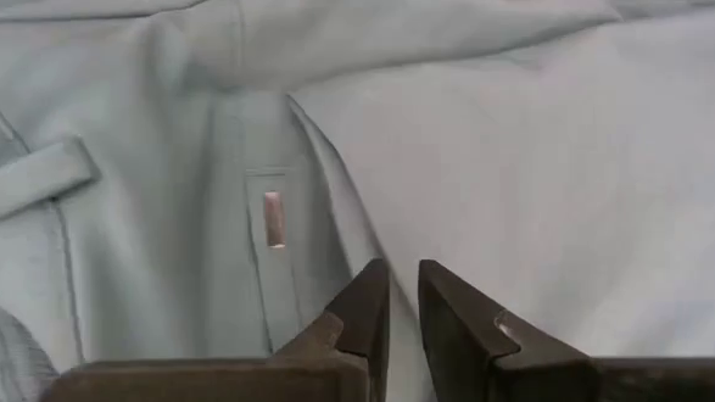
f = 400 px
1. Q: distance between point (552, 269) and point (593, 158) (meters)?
0.064 meters.
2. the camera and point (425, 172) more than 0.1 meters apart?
Yes.
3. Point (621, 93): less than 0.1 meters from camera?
No.
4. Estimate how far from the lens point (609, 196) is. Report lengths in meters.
0.205 meters.
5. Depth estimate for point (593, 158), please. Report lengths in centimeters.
20.3 centimeters.
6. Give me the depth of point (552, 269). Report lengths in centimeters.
19.0 centimeters.
